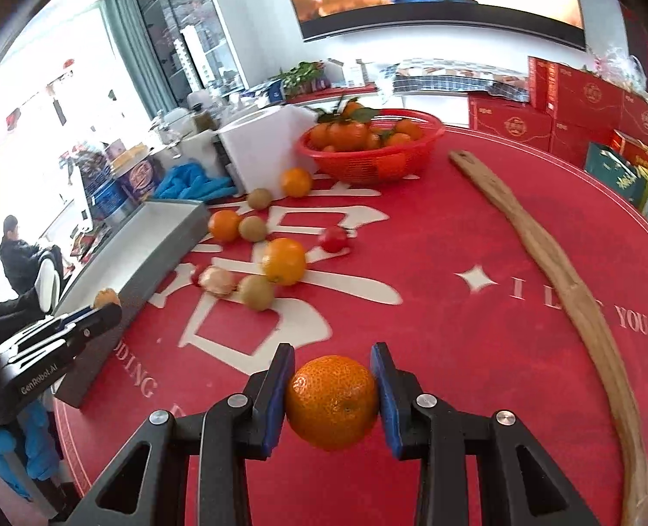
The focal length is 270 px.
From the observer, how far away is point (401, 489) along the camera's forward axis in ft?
0.288

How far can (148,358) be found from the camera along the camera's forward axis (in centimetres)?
18.5

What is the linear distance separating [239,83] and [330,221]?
2.059 m

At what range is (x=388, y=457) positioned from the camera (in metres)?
0.102

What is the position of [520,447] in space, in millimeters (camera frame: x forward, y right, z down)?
(44, 53, 49)

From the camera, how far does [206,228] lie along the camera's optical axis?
0.958 ft

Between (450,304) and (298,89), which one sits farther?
(298,89)

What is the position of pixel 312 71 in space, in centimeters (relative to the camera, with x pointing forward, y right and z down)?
(150.0, -8.8, -132.8)

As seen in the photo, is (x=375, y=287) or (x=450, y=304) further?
(x=375, y=287)

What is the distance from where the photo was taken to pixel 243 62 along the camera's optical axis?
4.939ft

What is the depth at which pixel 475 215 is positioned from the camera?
204mm

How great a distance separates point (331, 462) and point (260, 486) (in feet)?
0.140

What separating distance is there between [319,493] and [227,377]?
9.5 cm

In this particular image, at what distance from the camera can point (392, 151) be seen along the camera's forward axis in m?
0.216

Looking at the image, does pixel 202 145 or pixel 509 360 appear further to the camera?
pixel 202 145

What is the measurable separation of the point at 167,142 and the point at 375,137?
12.36 inches

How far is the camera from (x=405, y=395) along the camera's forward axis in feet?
0.244
